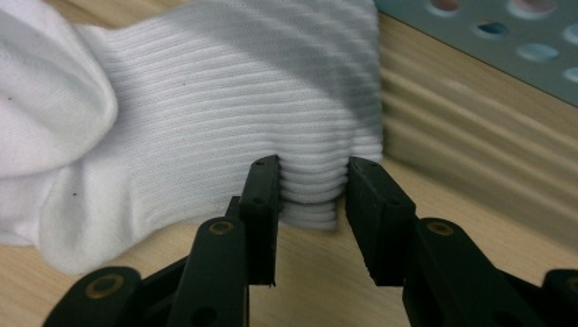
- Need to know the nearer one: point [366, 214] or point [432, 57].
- point [366, 214]
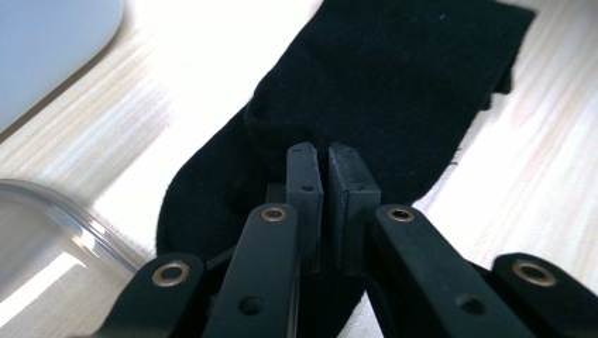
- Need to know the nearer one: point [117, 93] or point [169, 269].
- point [169, 269]
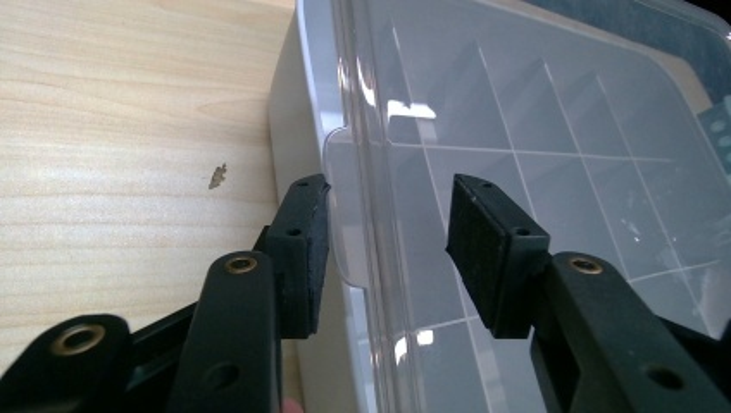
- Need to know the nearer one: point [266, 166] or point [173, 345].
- point [173, 345]
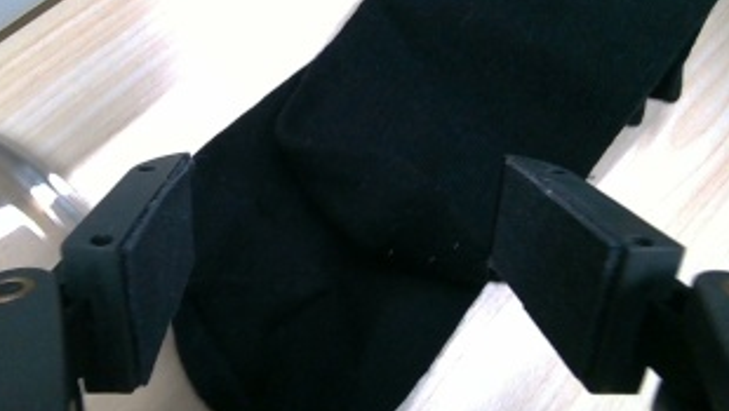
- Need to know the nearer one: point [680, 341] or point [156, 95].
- point [680, 341]
